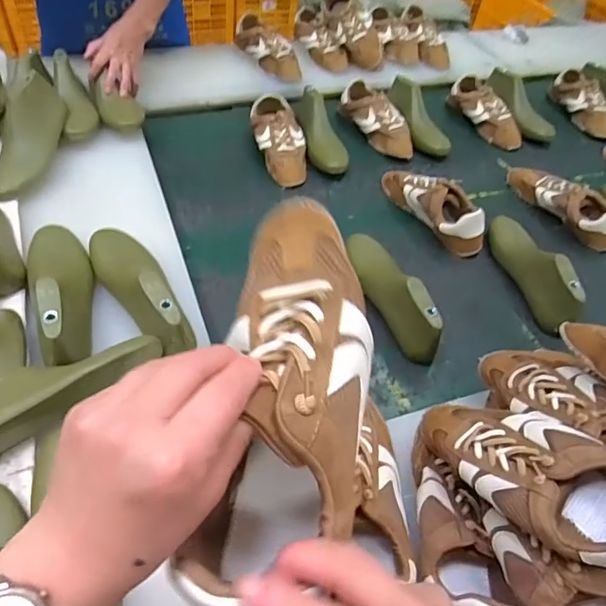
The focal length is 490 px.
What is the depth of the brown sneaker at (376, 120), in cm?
111.9
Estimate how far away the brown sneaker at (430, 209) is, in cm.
93.6
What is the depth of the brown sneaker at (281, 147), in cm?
103.2
